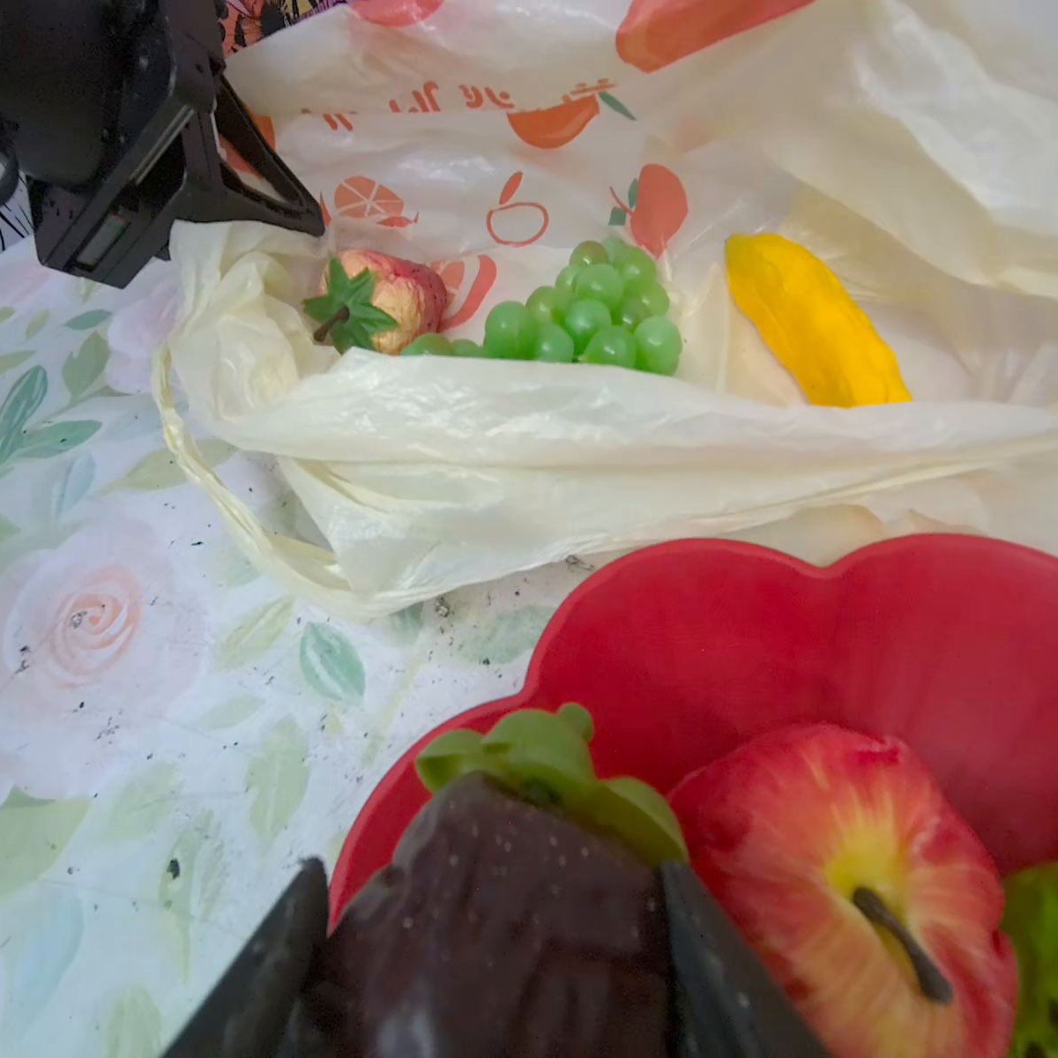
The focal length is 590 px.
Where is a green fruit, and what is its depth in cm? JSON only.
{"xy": [612, 346], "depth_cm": 21.6}
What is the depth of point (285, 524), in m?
0.253
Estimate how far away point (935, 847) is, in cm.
11.4
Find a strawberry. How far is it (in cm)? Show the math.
Position in the image: (377, 306)
Endpoints: (323, 291), (438, 324)
Span in the image = √((438 − 323)² + (324 − 291)²) = 120 px
Physical span ≈ 5.2 cm
Depth = focal length × physical span / span in the image = 590 × 5.2 / 120 = 25.6 cm
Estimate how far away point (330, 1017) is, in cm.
6.9
